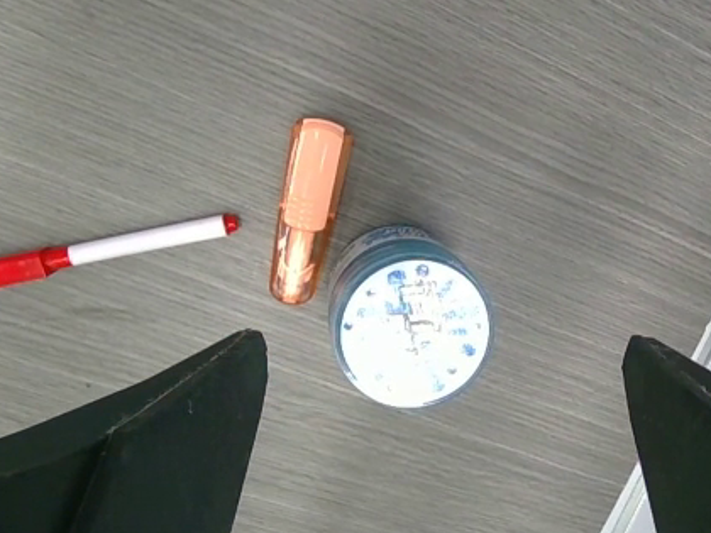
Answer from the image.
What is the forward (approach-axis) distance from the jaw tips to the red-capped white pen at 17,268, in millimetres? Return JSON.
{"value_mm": 95}
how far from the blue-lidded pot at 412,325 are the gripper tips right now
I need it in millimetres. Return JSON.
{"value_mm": 108}
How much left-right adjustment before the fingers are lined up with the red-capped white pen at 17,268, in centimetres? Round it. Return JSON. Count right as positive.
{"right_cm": -18}
